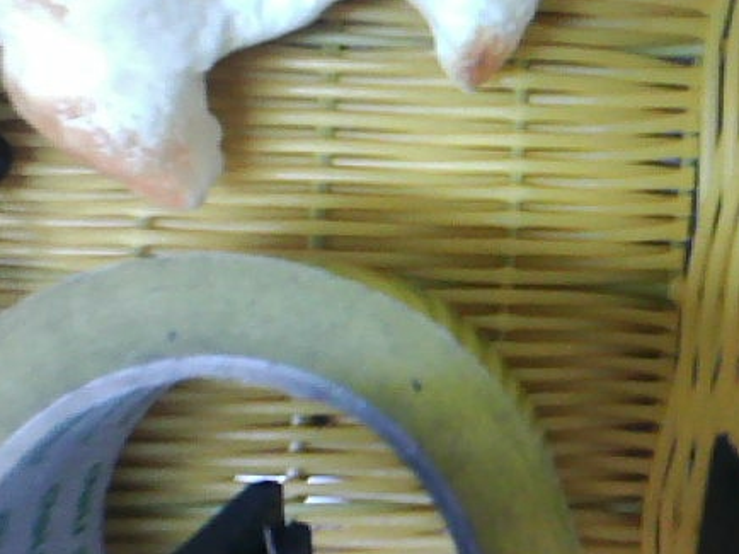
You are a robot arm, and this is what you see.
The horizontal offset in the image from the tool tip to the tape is 6.6 centimeters left.
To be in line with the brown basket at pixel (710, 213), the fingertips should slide 4.2 centimeters right.
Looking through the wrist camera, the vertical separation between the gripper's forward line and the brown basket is 2.9 centimeters up.
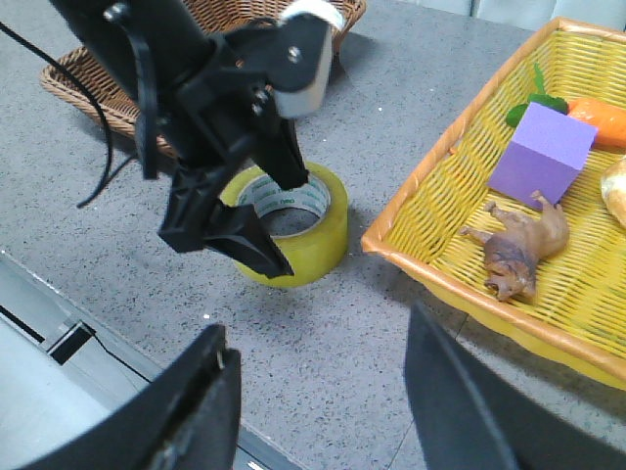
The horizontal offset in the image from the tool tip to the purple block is 18.5 centimeters right.
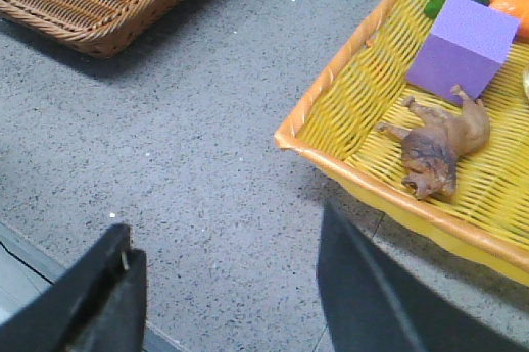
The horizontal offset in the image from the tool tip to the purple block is 18.7 centimeters right.
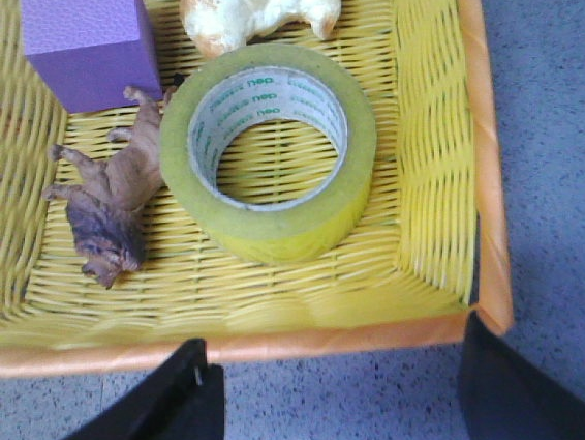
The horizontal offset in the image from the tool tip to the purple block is 13.1 centimeters left.
